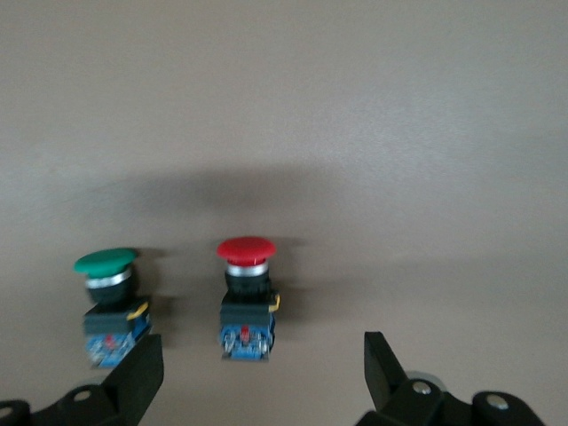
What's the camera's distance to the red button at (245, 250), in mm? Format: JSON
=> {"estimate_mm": 221}
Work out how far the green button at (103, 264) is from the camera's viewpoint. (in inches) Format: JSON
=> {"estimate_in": 8.8}
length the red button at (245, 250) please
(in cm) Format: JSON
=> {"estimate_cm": 3.8}
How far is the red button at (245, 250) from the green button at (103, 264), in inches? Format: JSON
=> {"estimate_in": 3.7}
